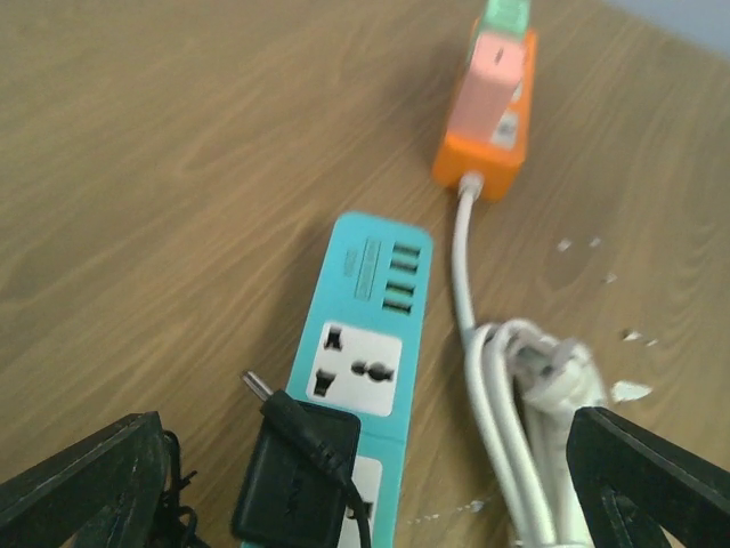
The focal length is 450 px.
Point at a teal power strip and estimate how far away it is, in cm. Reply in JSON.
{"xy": [356, 362], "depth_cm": 17.9}
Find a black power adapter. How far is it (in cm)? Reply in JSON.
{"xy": [298, 491], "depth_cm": 10.9}
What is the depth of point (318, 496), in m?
0.109
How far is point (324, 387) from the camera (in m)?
0.172
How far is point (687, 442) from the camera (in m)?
0.218
